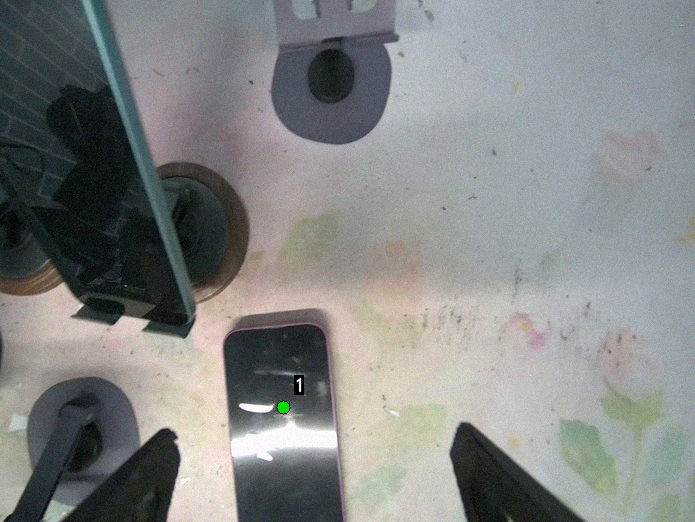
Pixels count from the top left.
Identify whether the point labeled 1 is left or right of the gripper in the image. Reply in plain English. To reach the point labeled 1, the hand has to go left.
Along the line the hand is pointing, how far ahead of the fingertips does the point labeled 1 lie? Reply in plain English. Only counting the approach direction, the point labeled 1 is forward of the fingertip plane by 75 millimetres.
